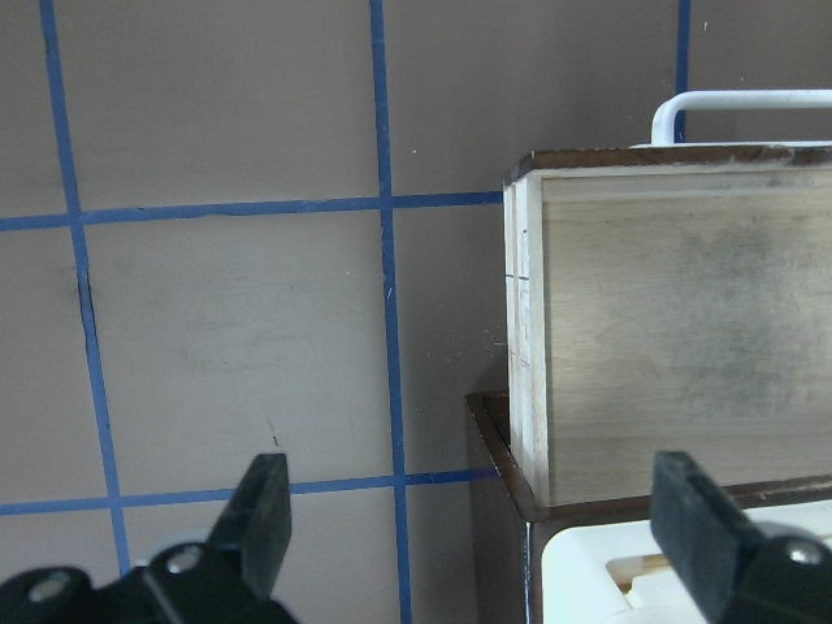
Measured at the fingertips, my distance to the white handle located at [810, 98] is 32.7 centimeters.
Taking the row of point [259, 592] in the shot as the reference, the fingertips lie above it.
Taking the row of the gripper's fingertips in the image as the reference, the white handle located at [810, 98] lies above it.
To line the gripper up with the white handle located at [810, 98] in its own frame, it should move 20.6 centimeters right and 11.9 centimeters up.
